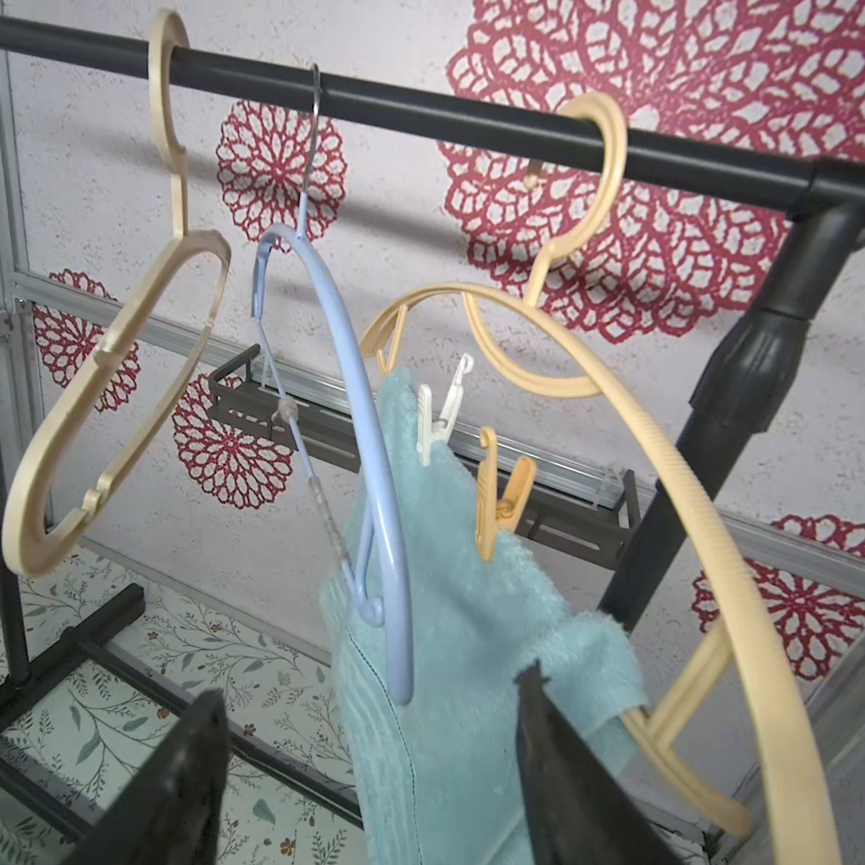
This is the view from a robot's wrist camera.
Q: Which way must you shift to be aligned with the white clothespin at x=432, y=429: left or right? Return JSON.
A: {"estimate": "right"}
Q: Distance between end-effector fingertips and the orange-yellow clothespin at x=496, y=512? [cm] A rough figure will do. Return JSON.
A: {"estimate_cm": 18}
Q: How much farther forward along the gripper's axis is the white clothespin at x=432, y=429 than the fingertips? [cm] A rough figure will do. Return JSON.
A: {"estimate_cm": 24}
